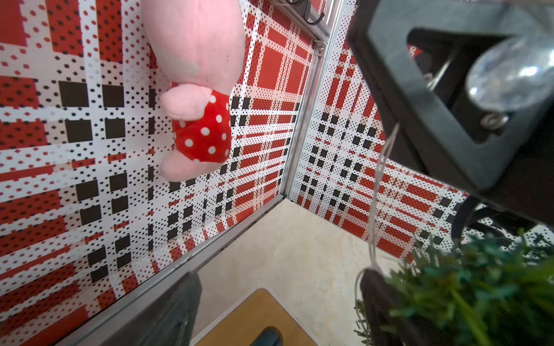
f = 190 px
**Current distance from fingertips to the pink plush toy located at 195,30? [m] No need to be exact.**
around 0.17 metres

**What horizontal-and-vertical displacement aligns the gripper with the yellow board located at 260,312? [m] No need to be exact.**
left 0.03 metres, down 0.19 metres

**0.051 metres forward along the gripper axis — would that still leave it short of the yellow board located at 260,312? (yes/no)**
yes

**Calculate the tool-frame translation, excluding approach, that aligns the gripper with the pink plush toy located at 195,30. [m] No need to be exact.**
left 0.07 metres, up 0.11 metres

